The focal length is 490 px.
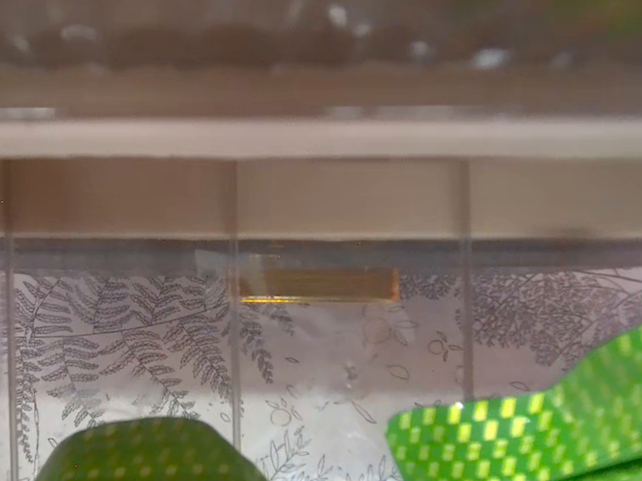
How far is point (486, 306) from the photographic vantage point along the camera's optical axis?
218mm

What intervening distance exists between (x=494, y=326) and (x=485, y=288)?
14mm

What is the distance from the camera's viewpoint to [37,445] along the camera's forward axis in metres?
0.167

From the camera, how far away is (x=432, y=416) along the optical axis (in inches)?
3.85

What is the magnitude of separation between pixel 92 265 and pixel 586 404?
0.507 ft

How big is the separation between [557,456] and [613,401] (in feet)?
0.045

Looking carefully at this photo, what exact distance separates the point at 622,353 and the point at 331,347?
0.108 meters

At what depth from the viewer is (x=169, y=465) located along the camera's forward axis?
79 millimetres

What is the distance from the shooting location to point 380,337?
20.7 cm

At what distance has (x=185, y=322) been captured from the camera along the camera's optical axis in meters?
0.188

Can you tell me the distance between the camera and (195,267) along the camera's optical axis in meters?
0.191

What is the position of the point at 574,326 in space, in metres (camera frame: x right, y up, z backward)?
(0.089, -0.031, -0.226)

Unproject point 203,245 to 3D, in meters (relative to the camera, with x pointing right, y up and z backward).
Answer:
(-0.047, -0.002, -0.192)

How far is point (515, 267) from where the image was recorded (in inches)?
8.76

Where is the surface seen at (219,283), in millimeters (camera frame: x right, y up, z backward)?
(-41, -16, -192)

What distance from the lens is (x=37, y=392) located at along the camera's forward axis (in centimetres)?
16.9

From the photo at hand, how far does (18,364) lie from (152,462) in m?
0.127
